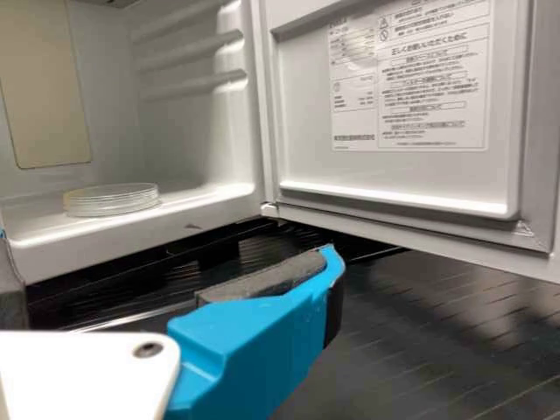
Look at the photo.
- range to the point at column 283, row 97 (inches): 17.0
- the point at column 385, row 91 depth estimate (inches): 12.9
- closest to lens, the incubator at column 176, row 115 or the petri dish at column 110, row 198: petri dish
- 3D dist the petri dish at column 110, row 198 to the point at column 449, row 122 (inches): 12.4
